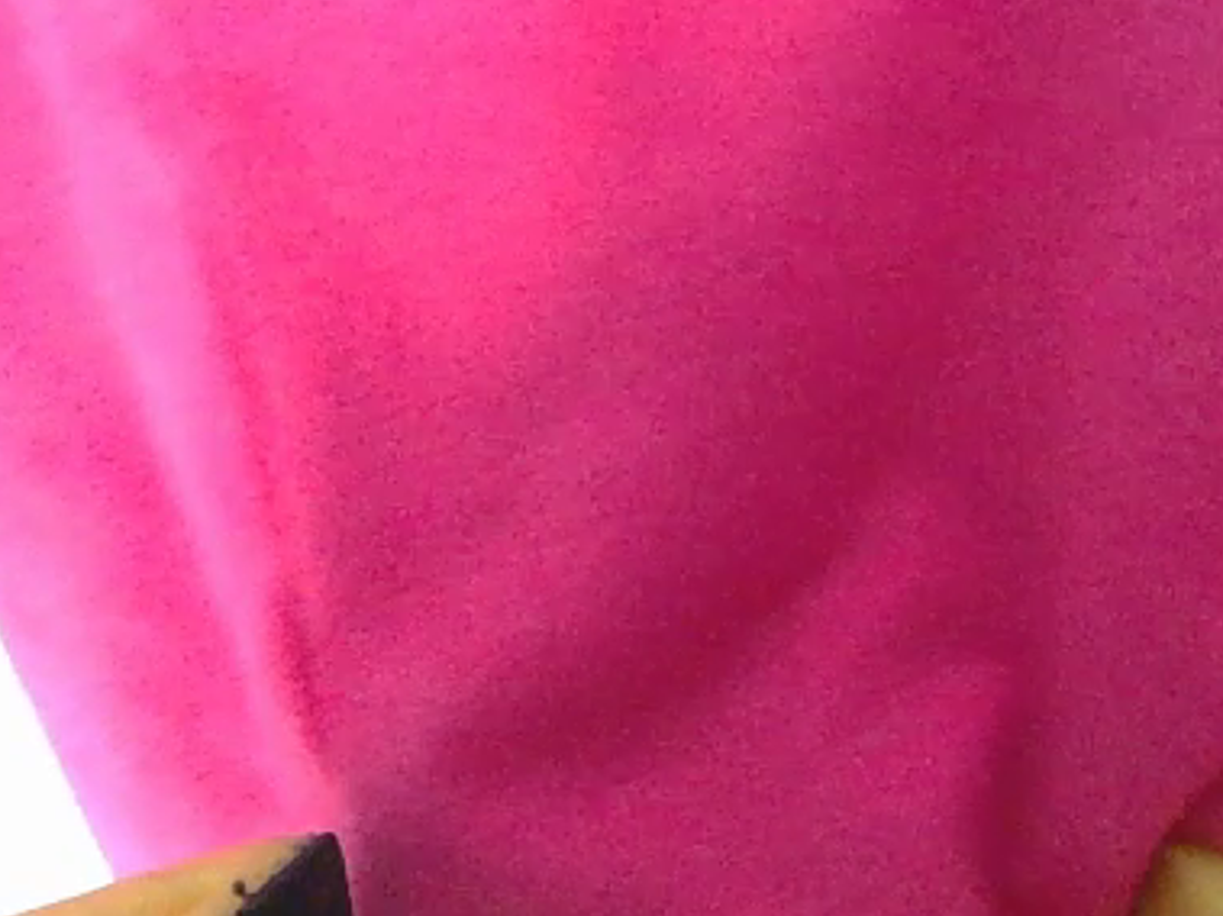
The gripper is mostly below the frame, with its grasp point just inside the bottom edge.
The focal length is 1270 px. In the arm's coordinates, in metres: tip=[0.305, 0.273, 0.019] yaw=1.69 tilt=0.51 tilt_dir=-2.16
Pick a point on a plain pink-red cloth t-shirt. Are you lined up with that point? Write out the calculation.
Plain pink-red cloth t-shirt: pixel (766, 301)
Spot straight below the gripper: (741, 899)
Gap right in the image ≈ 0.003 m
Gap up in the image ≈ 0.044 m
Image right, in the arm's axes = (cos(yaw), sin(yaw)) = (cos(1.69), sin(1.69)) = (-0.119, 0.993)
Image up, in the arm's axes = (-sin(yaw), cos(yaw)) = (-0.993, -0.119)
Move = gap right × image right + gap up × image up = 0.003 × (-0.119, 0.993) + 0.044 × (-0.993, -0.119) = (-0.044, -0.002) m
Goal = tip + move = (0.305, 0.273) + (-0.044, -0.002) = (0.261, 0.271) m
Length of the move = √((-0.044)² + (-0.002)²) = 0.044 m
Lined up (within 0.02 m)? 0.044 ≥ 0.02, so no
